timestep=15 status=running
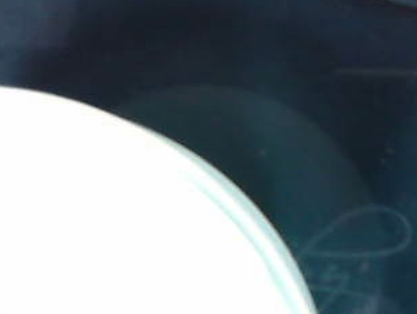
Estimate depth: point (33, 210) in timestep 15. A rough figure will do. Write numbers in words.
Six inches.

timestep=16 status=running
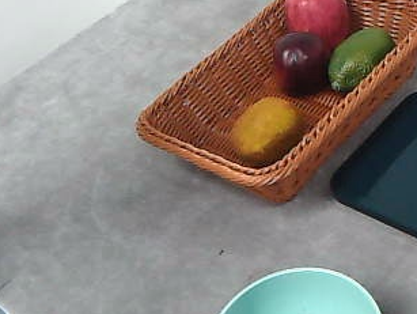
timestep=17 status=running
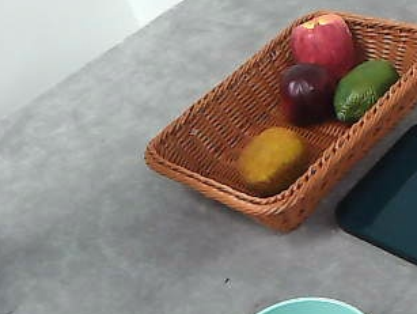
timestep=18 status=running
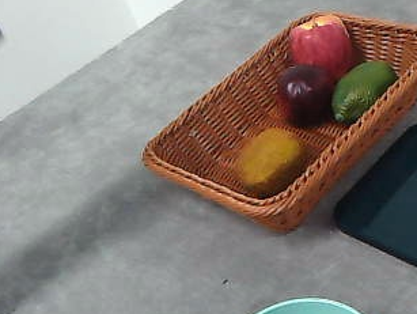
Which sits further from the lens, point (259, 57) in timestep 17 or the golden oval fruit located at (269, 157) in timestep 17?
Point (259, 57) in timestep 17.

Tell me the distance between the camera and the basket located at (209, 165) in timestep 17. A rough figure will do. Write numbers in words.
Twenty-six inches.

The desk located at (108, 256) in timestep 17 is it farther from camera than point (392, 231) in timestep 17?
Yes.

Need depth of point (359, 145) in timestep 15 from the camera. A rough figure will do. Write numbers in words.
Six inches.

